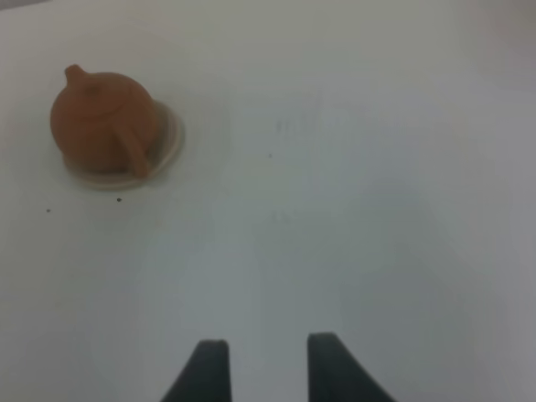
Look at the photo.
Determine whether the gripper is lined up with the brown teapot seen at [106, 119] to a tolerance of 50 millimeters. Return a boolean.
Answer:
False
How far apart are the fingertips and the handle seen at [138, 160]? Reply in plain English.
Answer:
Straight-line range from the fingertips to the handle seen at [138, 160]: 355 millimeters.
